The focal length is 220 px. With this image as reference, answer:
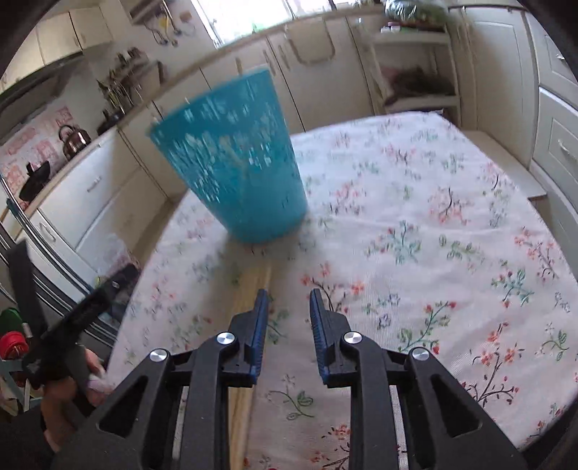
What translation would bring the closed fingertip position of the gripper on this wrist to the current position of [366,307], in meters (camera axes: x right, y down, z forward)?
(0.055, 0.011, 0.020)

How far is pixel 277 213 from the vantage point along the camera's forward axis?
0.706 feet

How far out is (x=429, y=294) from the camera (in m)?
0.135

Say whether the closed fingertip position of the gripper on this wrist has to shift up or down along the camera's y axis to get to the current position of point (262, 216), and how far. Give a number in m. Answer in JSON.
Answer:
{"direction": "up", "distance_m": 0.061}

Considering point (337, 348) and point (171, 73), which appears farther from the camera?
point (171, 73)

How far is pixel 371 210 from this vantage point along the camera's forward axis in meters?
0.213

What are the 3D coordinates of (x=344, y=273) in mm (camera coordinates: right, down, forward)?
(45, 26, 177)

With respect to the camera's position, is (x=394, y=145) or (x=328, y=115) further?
(x=328, y=115)

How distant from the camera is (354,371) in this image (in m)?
0.064

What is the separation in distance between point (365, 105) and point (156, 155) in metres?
1.289

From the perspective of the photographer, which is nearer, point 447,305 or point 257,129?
point 447,305

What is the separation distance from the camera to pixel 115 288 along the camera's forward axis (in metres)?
0.154

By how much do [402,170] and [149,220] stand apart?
5.057 feet

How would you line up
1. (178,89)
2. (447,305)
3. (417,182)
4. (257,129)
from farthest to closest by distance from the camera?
1. (178,89)
2. (417,182)
3. (257,129)
4. (447,305)

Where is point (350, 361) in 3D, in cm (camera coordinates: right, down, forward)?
(2.2, 4.3, 6.9)

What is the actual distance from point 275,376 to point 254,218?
0.460 ft

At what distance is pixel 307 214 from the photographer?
24.3 cm

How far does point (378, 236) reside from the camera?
0.189 m

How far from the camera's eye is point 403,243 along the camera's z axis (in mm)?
174

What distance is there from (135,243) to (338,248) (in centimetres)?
142.1

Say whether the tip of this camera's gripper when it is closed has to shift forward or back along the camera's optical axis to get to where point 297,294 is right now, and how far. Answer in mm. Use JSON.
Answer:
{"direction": "forward", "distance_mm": 50}

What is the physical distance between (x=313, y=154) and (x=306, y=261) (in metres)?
0.206

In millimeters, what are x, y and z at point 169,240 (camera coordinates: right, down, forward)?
(-186, -2, 311)

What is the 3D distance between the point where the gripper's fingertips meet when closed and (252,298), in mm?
71

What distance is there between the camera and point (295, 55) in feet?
2.442

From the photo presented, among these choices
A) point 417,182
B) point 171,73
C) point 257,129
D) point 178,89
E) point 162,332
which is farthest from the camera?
point 171,73

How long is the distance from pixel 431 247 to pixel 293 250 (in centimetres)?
12.8
